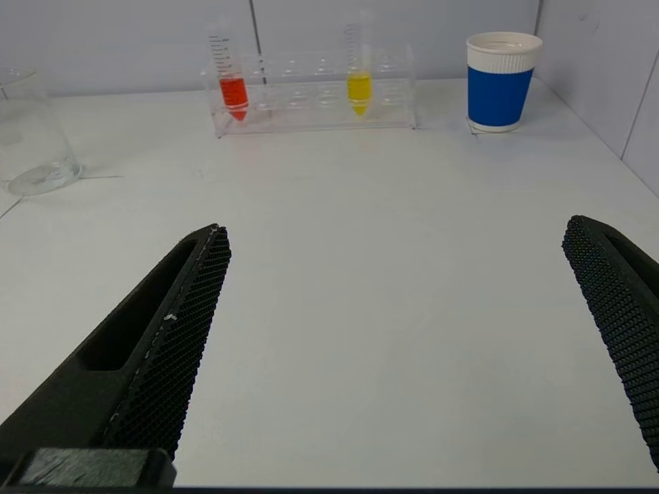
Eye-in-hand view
Q1. What is the depth value of pixel (18, 300)?
1. 70.2 centimeters
2. 33.8 centimeters
3. 16.3 centimeters
A1. 2.

Q2. which of pixel (66, 335) and pixel (184, 49) does the camera see from farther away
1. pixel (66, 335)
2. pixel (184, 49)
A2. 2.

Q3. Guess how far pixel (519, 306) is from the lens.
1. 53.6 centimeters
2. 100.8 centimeters
3. 28.5 centimeters
A3. 3.

Q4. Hey, which is nearer the camera, pixel (368, 60) or pixel (181, 379)?
1. pixel (368, 60)
2. pixel (181, 379)
A4. 2.

